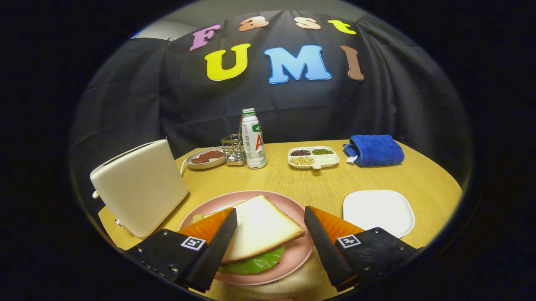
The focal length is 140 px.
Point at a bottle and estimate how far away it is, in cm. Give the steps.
Location: (253, 140)
Edge pixels: (242, 140), (262, 137)
Size in pixels = √((262 − 242)² + (140 − 137)²) = 20 px
True size ≈ 6.3 cm
Distance from the camera = focal length × true size / size in pixels = 140 × 6.3 / 20 = 44.1 cm
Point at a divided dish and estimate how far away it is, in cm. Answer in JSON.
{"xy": [313, 157], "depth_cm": 43.1}
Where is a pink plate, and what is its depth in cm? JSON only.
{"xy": [293, 255], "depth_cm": 12.7}
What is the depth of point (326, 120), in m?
0.69
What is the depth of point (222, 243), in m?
0.08
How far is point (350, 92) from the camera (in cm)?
60.8
